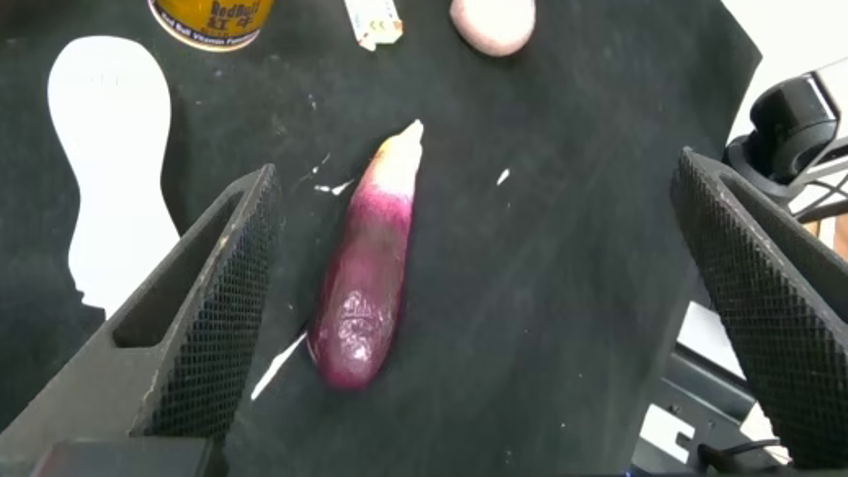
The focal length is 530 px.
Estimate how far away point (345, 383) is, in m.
0.25
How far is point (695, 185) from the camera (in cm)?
11.3
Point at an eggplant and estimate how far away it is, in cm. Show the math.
Position in the image: (370, 283)
Opposite edges: (341, 243), (406, 262)
Size in the image = sqrt((406 - 341)^2 + (262 - 243)^2) = 68 px
True size ≈ 3.4 cm
Distance = focal length * true size / size in the image = 530 * 3.4 / 68 = 26.5 cm
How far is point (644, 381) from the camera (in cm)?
39.0
